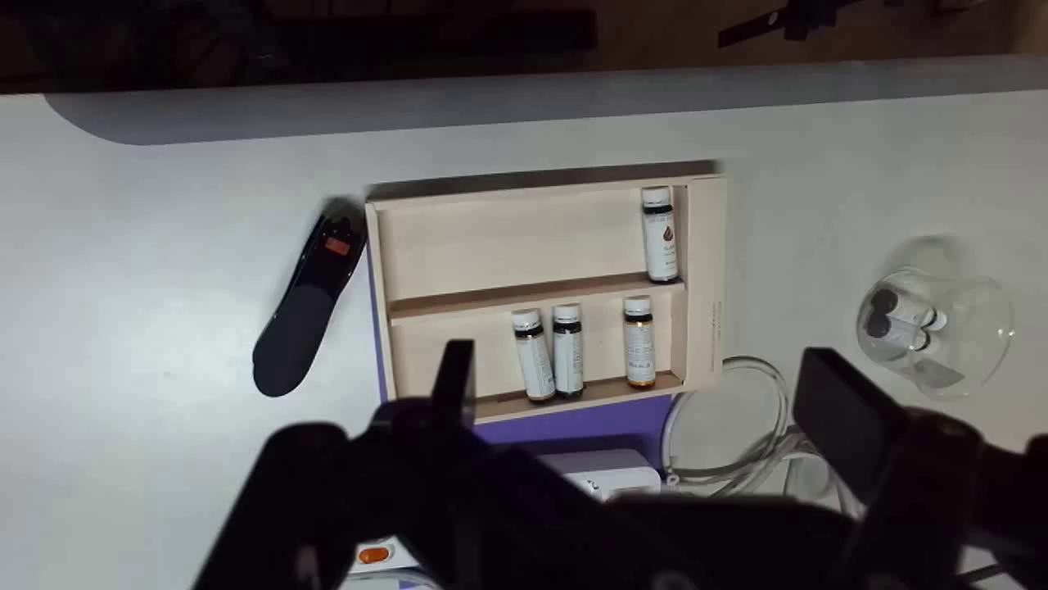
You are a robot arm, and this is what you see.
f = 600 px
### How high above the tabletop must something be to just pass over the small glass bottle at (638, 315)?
Its top is 1.0 inches up.

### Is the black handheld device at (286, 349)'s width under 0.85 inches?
no

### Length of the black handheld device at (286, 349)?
Approximately 5.8 inches.

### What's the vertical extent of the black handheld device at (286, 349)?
It's 1.6 inches tall.

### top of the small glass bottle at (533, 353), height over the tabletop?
Its top is 0.9 inches up.

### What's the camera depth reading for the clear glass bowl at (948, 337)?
It's roughly 22.3 inches from the lens.

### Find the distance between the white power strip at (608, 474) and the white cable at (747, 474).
roughly 6.7 inches

